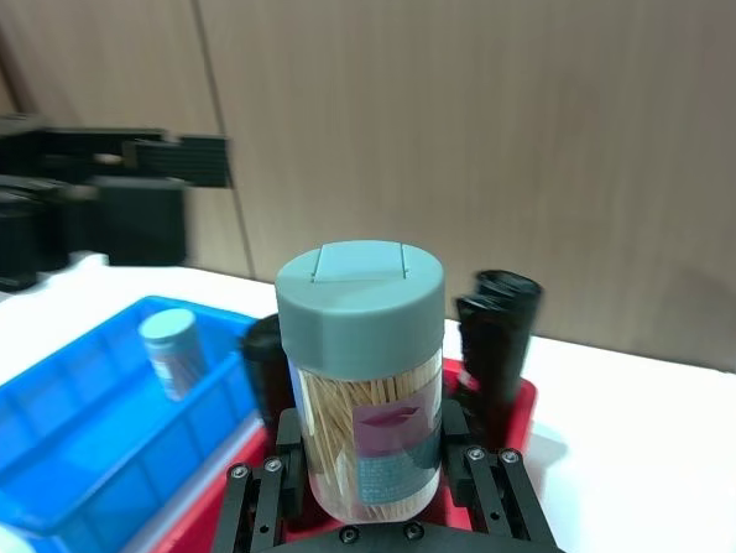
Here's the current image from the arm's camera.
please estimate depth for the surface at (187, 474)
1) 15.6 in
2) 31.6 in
1
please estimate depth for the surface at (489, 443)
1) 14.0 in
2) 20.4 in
1
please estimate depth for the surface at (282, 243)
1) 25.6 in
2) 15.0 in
1
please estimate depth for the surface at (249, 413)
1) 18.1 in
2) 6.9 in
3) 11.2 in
1
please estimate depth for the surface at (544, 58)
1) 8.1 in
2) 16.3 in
2
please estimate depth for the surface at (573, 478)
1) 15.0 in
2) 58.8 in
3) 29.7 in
1
